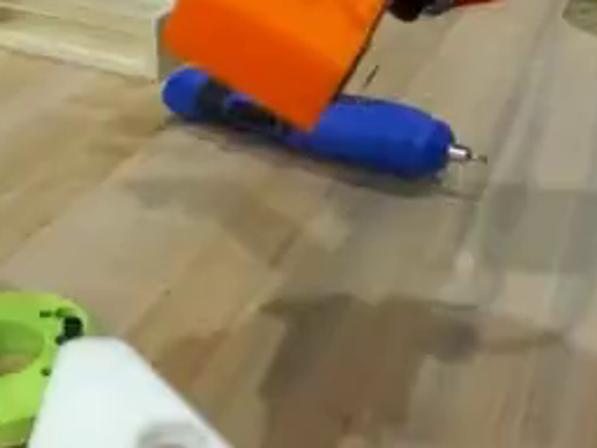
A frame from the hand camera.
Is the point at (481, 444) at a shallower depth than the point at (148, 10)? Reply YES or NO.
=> YES
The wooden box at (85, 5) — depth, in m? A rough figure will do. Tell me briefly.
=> Looks like 0.68 metres.
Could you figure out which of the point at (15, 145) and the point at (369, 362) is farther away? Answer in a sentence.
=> The point at (15, 145) is the farther one.
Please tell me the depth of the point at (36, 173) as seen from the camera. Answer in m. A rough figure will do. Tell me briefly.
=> Roughly 0.54 metres.
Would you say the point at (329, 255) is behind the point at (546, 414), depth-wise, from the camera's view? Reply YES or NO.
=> YES
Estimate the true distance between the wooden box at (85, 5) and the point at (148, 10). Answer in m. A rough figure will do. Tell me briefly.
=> Roughly 0.05 metres.
